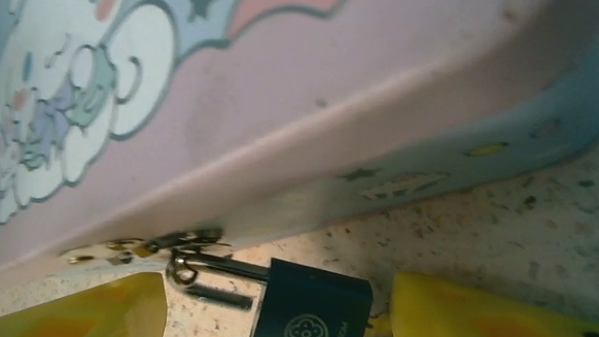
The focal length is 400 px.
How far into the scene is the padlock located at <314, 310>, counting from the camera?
I'd say 8.6 cm.

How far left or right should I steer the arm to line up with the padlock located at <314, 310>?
Should be 0.8 cm to the right.

